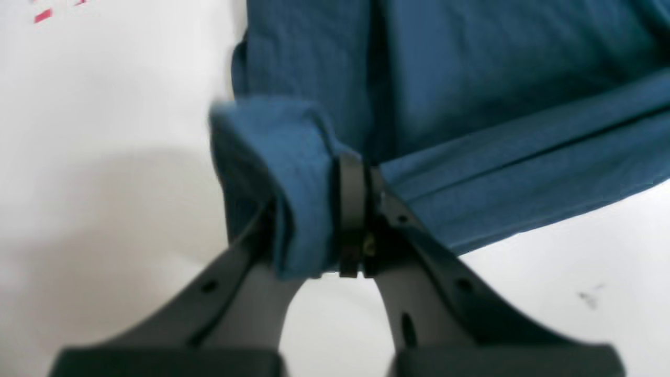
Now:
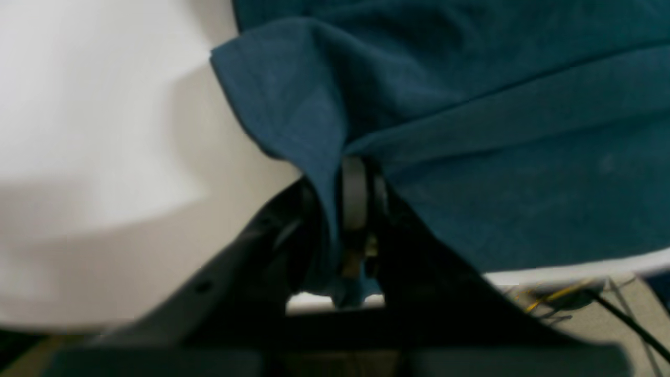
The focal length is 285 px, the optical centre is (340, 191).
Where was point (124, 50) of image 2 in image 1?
[158, 296]
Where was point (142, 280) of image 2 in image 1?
out of view
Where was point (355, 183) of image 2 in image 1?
moved
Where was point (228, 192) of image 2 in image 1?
out of view
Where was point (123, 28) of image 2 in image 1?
[159, 284]
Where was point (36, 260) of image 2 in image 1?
out of view
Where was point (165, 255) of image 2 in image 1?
out of view
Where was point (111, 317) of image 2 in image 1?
out of view
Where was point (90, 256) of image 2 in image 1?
out of view
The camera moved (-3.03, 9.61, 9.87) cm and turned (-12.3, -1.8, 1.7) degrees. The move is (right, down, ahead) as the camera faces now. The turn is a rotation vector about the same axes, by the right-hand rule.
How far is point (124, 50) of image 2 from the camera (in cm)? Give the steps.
In image 1: (158, 296)
Lens distortion: small
Corrected for the turn = (158, 296) rotated by (12.3, 1.8, -1.7) degrees = (182, 234)
Shift in y = 234 - 50 = 184 px
Pixels from centre = 234 - 191 = 43 px
Depth = (focal length * move down - pixels from centre * move ahead) / shift = (285 * 9.61 - 43 * 9.87) / 184 = (2738.85 - 424.41) / 184 = 2314.44 / 184 = 12.6 cm
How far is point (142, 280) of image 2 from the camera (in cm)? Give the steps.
In image 1: out of view, so can't triangulate
Estimated depth ~ 14.8 cm
